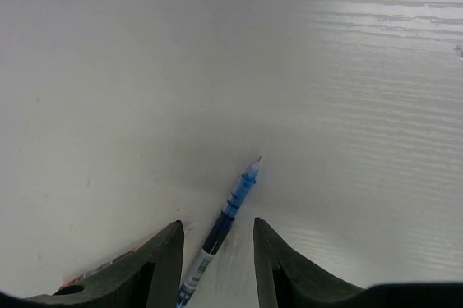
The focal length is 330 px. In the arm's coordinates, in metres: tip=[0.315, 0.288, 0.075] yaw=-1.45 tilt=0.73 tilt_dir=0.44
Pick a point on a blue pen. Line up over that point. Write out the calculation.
Blue pen: at (219, 232)
Going straight down, the gripper lands at: (239, 206)
Offset right in the image ≈ -0.012 m
Offset up in the image ≈ -0.016 m
Image right, in the arm's axes = (cos(yaw), sin(yaw)) = (cos(-1.45), sin(-1.45)) = (0.121, -0.993)
Image up, in the arm's axes = (-sin(yaw), cos(yaw)) = (0.993, 0.121)
Move = offset right × image right + offset up × image up = -0.012 × (0.121, -0.993) + (-0.016) × (0.993, 0.121) = (-0.017, 0.010) m
New position = tip + move = (0.315, 0.288) + (-0.017, 0.010) = (0.298, 0.298) m
Distance to move = √((-0.017)² + 0.010²) = 0.01972 m
Lined up already (within 0.02 m)? 0.01972 < 0.02, so yes
